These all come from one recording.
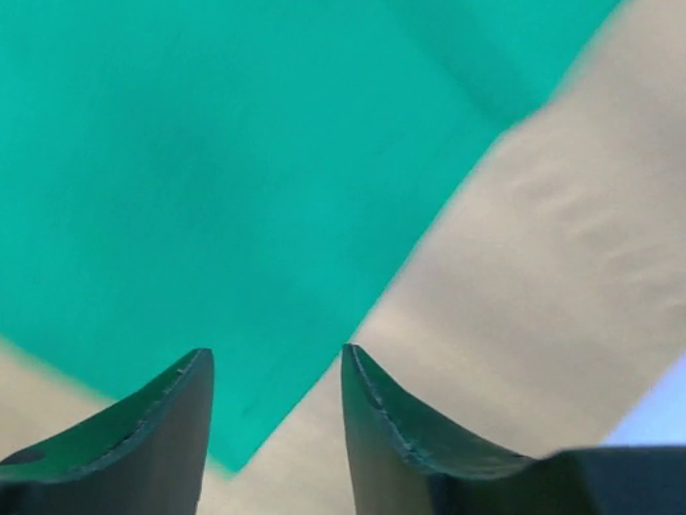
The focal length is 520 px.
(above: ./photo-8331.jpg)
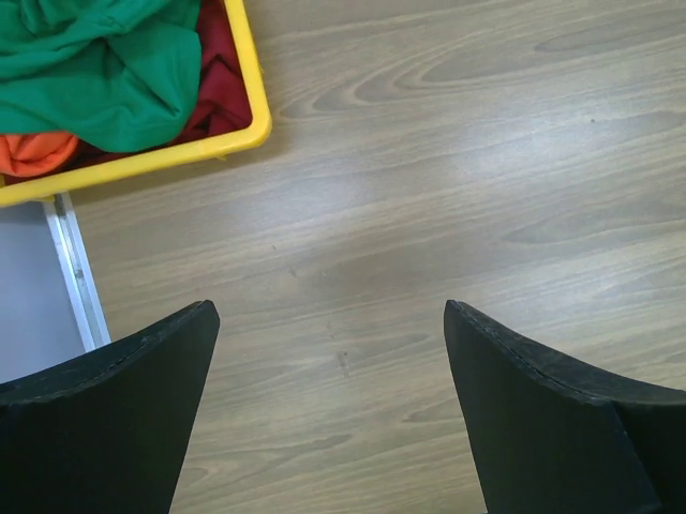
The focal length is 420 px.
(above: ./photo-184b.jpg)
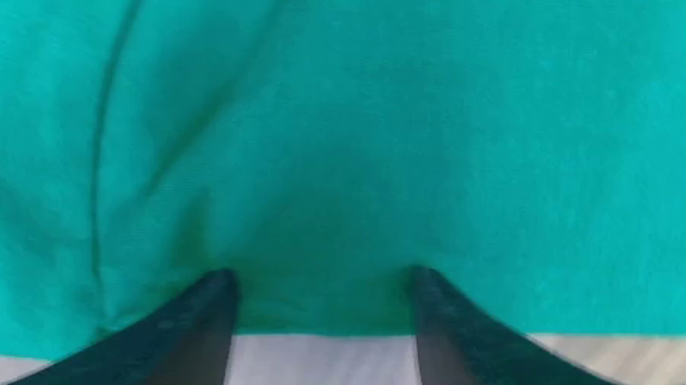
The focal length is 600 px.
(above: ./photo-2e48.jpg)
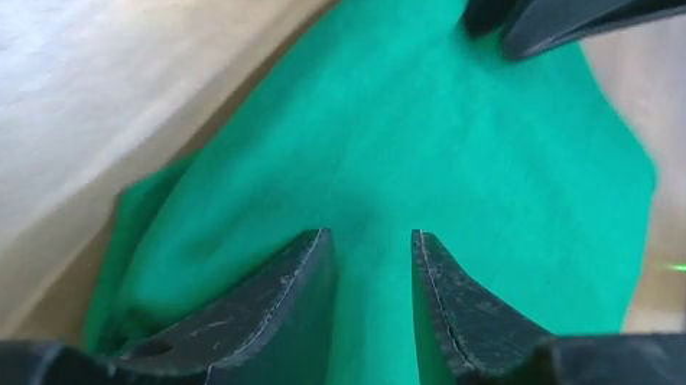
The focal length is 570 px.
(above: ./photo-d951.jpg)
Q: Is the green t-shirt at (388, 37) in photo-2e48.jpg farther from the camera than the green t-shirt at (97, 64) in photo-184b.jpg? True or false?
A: False
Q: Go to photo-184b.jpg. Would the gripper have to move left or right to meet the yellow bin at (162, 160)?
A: left
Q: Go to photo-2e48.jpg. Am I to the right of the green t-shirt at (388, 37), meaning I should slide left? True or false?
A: False
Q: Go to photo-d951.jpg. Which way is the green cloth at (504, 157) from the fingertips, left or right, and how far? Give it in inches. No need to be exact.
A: 2 right
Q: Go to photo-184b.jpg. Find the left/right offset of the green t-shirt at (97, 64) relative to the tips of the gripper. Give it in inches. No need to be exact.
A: 6 left
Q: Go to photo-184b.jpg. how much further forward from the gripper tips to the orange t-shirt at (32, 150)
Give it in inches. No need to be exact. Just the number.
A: 6
